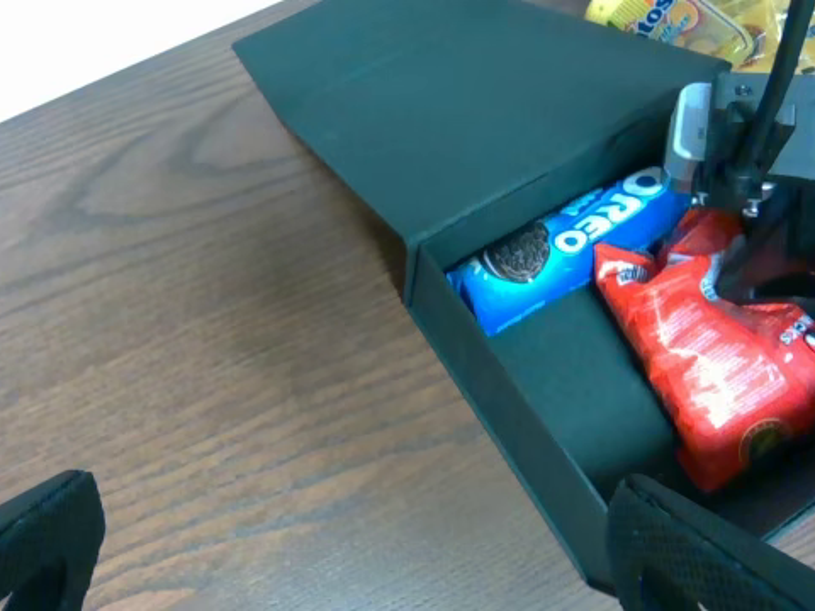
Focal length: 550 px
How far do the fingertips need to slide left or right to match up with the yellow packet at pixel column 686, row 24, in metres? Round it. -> Right: 0.21m.
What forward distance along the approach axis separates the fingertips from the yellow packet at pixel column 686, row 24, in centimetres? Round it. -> About 31cm.
